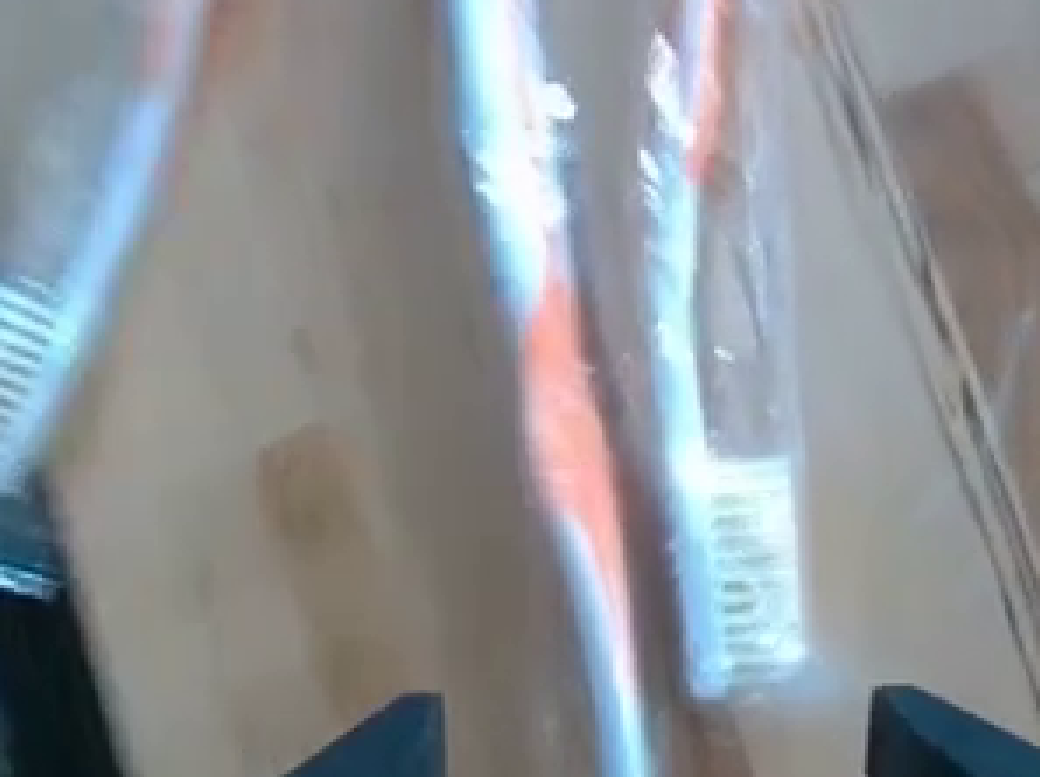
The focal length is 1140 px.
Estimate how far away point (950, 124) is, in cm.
14.3
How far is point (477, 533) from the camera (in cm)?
16.0
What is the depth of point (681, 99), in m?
0.152
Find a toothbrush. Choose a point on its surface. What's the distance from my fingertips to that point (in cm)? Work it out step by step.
Where the fingertips would meet: at (678, 726), depth ≈ 10.9 cm
Toothbrush: at (712, 348), depth ≈ 15.0 cm
Ahead = object depth − fingertip depth = 15.0 − 10.9 = 4.1 cm
Right of the fingertips ≈ 0.8 cm
Down from the fingertips ≈ -4.3 cm
Distance = √(ahead² + right² + down²) = √(4.1² + 0.8² + (-4.3)²) = 6.0 cm
